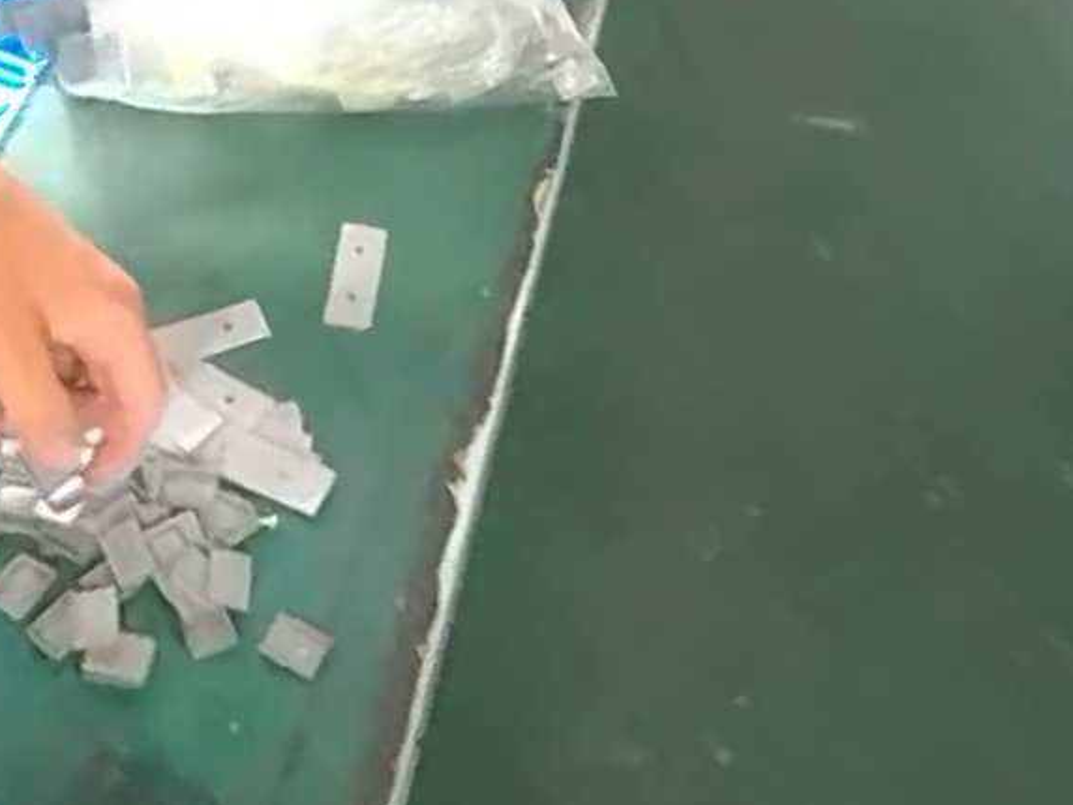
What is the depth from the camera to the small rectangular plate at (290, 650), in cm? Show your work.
Edge pixels: (265, 630), (325, 662)
True span across the view ~ 2.7 cm
Span in the image = sqrt((325 - 265)**2 + (662 - 630)**2) = 68 px
Focal length ~ 1240 px
Distance = focal length * true span / span in the image = 1240 * 2.7 / 68 = 49.2 cm
